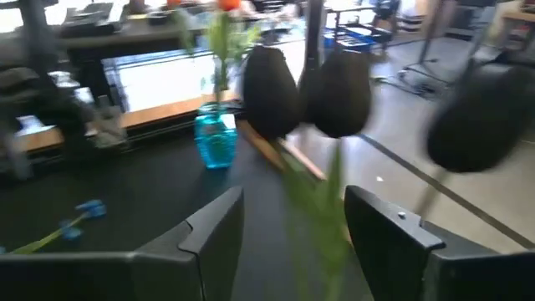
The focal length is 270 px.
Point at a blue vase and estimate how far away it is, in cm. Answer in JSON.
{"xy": [216, 134], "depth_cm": 50.2}
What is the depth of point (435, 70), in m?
3.15
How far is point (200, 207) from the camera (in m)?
0.47
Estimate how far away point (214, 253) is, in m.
0.07
